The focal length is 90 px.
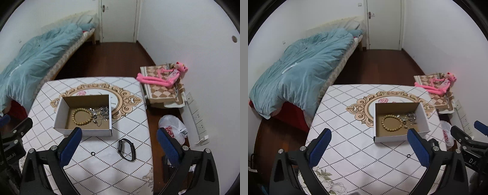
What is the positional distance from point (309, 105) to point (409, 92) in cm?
49.7

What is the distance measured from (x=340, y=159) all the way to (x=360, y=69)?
144.1 cm

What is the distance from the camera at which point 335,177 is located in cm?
21.1

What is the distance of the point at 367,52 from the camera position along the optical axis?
200.2 cm

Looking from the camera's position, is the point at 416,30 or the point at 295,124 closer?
the point at 295,124

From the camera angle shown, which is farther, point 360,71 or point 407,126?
point 360,71

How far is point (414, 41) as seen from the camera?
1.346m

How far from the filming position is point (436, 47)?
772 mm

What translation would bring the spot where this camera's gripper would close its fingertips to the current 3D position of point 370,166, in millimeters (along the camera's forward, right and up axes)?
(110, 6, -171)

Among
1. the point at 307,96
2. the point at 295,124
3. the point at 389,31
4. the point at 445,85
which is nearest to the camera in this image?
the point at 307,96

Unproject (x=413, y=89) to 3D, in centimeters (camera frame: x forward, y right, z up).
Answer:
(45.8, 24.5, 6.7)

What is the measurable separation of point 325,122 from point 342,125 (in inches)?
3.09

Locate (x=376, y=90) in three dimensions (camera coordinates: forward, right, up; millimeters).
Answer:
(459, 40, 55)

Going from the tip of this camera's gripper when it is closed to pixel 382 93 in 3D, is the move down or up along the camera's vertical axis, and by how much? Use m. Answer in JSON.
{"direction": "up", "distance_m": 0.075}

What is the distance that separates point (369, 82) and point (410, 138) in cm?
118.8

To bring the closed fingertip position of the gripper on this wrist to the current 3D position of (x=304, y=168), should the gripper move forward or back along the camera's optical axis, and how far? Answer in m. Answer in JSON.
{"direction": "back", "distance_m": 0.090}

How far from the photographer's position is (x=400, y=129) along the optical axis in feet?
1.045

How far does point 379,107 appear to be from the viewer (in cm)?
33.5

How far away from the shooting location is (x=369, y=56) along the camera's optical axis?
6.017 ft

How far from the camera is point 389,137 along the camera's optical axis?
0.247 m

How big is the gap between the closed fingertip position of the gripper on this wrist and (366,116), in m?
0.237

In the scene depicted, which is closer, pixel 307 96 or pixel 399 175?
pixel 399 175

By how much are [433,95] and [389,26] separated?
6.472 ft

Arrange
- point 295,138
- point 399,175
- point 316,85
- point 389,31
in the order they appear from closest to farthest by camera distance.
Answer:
point 399,175 → point 316,85 → point 295,138 → point 389,31

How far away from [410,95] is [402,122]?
0.560 ft

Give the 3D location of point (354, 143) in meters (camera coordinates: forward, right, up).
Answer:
(0.294, -0.049, -0.145)

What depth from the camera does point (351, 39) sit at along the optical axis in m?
0.987
